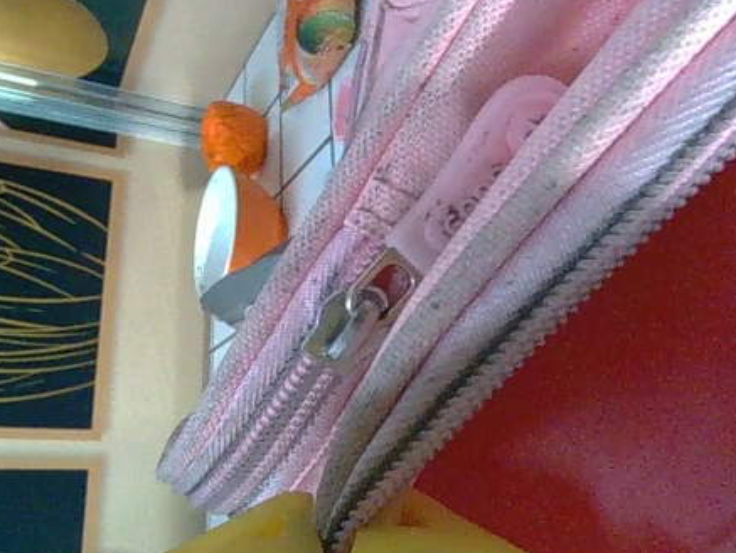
the point at <354, 526> z distance from camera (m) = 0.077
the point at <98, 137> observed depth (m) = 0.821
greater camera distance (the point at <472, 329>, the point at <172, 317>) = point at <172, 317>
